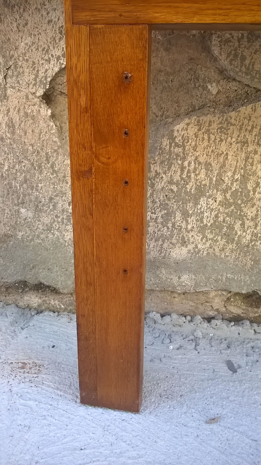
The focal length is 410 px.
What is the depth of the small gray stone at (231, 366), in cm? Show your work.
Opposite edges: (227, 359), (235, 372)
Actual size ≈ 2.4 cm
Size in the image = sqrt((235 - 227)^2 + (372 - 359)^2) = 15 px
Distance from the camera = focal length * actual size / size in the image = 410 * 2.4 / 15 = 65.6 cm
